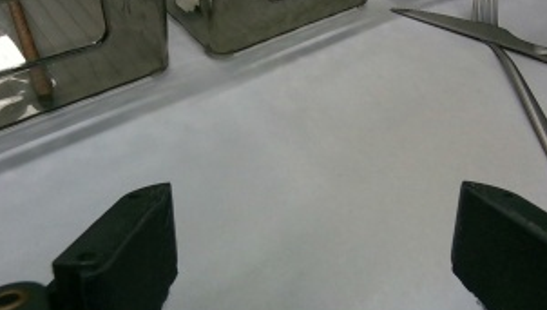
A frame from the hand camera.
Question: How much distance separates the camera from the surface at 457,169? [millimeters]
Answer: 223 mm.

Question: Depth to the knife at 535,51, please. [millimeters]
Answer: 317 mm.

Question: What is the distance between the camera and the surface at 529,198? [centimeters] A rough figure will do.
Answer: 22 cm.

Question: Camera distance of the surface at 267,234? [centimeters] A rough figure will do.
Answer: 18 cm.

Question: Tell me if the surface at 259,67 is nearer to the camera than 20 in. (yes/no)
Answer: Yes.

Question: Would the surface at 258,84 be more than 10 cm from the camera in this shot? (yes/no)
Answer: Yes.

